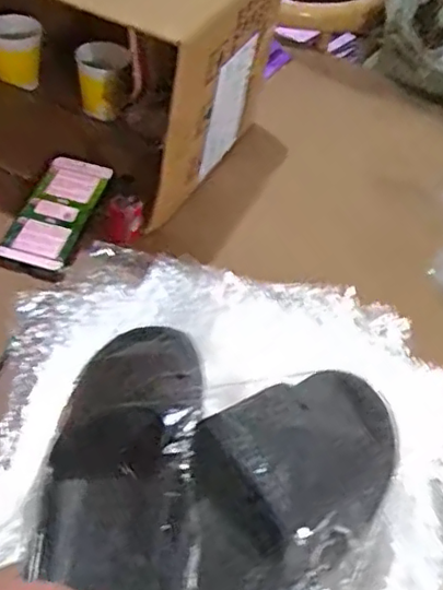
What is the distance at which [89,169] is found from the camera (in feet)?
2.39

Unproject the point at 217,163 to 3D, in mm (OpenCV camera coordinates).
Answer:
(-6, -169, 816)

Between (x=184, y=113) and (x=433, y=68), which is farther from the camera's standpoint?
(x=433, y=68)

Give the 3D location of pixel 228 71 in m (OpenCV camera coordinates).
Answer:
(0.007, -0.245, 0.691)

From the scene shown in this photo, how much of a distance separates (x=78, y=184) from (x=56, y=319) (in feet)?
0.60

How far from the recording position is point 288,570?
40.8cm

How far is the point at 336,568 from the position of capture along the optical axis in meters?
0.42

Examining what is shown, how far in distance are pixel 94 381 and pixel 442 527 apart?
295mm

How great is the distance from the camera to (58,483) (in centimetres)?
47.6

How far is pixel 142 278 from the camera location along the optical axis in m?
0.64

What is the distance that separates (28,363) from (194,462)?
0.719 feet

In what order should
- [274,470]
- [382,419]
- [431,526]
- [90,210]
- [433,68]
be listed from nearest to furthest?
[274,470] < [382,419] < [431,526] < [90,210] < [433,68]

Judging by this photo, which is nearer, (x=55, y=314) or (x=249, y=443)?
(x=249, y=443)

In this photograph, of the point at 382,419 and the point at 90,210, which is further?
the point at 90,210

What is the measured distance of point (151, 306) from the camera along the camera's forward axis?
0.61 metres

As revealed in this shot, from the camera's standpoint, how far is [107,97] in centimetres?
80.8

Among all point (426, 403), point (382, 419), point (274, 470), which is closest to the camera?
point (274, 470)

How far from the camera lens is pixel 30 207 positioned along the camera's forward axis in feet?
2.29

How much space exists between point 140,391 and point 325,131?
0.72m

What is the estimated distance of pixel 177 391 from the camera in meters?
0.47

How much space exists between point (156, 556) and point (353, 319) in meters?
0.32

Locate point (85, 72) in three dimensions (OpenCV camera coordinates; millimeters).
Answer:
(-171, -279, 788)

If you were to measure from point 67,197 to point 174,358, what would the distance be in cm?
28.9
